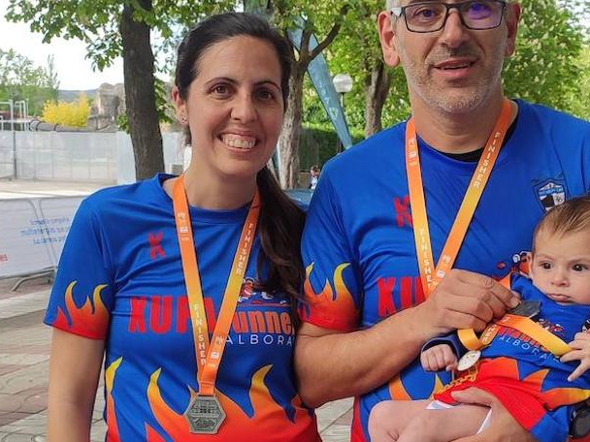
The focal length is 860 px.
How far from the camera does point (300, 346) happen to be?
1.90 m

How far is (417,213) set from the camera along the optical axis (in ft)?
5.76

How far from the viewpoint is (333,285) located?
1.84 meters

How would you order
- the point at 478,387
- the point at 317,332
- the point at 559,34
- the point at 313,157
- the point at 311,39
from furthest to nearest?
1. the point at 313,157
2. the point at 559,34
3. the point at 311,39
4. the point at 317,332
5. the point at 478,387

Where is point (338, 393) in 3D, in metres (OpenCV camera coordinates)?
(0.09, 0.37, 1.81)

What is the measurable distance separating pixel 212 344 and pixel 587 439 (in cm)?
82

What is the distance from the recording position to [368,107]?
3049cm

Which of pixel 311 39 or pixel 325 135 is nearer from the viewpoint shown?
pixel 311 39

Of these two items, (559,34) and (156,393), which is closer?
(156,393)

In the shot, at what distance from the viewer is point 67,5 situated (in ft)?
40.3

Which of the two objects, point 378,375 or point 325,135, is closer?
point 378,375

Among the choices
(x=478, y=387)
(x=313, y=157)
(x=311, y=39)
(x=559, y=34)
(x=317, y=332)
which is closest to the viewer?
(x=478, y=387)

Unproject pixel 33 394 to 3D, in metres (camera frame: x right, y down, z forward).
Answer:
(-2.14, 1.44, 7.16)

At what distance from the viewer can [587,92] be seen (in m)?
56.0

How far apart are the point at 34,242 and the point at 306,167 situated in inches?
1068

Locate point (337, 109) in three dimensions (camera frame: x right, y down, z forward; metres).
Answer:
(0.91, -2.36, 18.40)

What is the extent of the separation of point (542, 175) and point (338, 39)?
23.8m

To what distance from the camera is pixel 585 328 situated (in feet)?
5.42

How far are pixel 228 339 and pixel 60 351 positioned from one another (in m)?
0.38

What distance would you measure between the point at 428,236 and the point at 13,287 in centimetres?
1265

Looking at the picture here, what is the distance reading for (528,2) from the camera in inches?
951

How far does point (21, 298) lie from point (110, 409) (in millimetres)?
11282

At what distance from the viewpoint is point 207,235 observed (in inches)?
78.5
